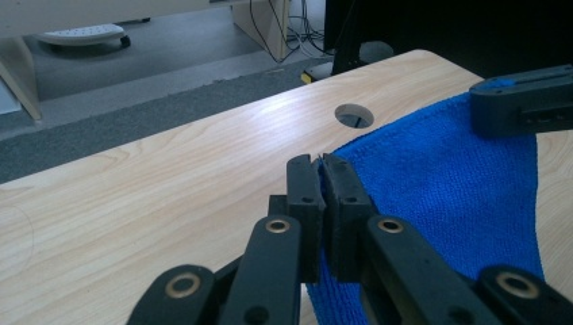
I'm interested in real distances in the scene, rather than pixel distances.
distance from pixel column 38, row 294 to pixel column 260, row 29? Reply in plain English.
Roughly 64.4 inches in a straight line.

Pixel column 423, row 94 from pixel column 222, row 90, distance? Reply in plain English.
They're about 43.4 inches apart.

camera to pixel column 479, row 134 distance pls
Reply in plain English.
It's about 5.7 inches away.

